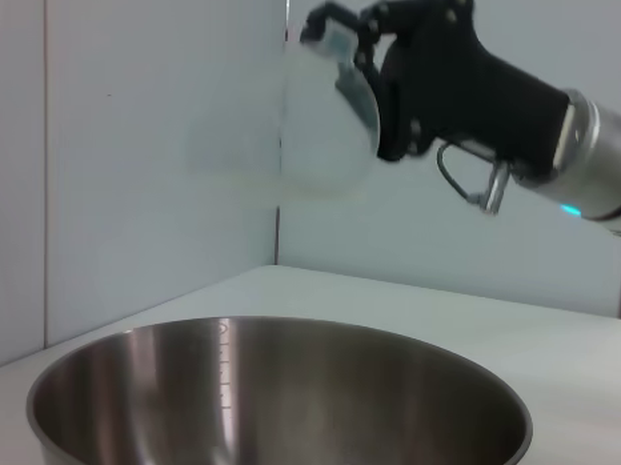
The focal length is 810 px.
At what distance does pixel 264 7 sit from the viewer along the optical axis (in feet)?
3.138

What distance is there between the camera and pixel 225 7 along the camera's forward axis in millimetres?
874

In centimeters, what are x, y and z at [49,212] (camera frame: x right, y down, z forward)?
(-20.9, -1.6, 64.5)

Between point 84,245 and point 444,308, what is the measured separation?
0.385 metres

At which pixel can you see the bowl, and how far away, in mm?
(276,427), 473 mm

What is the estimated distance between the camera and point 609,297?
2.925ft

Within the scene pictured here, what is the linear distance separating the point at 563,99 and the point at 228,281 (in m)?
0.532

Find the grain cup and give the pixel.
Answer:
[303, 119]

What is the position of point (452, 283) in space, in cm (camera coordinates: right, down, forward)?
(16.6, 5.9, 96.4)

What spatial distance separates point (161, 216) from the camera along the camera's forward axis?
2.605ft

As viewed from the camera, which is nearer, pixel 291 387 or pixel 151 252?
pixel 291 387

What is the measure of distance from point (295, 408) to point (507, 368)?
0.893 feet

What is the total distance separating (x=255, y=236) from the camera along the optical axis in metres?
0.984

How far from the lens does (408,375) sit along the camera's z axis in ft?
1.507

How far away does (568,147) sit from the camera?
0.456 metres

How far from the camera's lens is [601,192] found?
467 mm

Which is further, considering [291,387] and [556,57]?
[556,57]

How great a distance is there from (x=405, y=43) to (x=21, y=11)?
309 millimetres

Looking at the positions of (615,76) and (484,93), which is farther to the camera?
(615,76)
